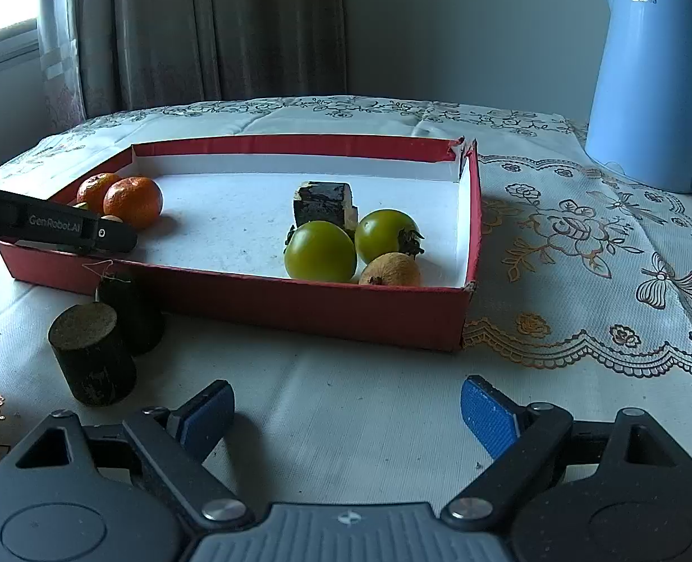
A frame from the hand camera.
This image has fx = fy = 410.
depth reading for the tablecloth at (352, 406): 157 mm.
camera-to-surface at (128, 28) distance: 679 mm.
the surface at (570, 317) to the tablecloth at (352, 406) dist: 121 mm.
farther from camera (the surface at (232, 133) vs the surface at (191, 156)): The surface at (232, 133).
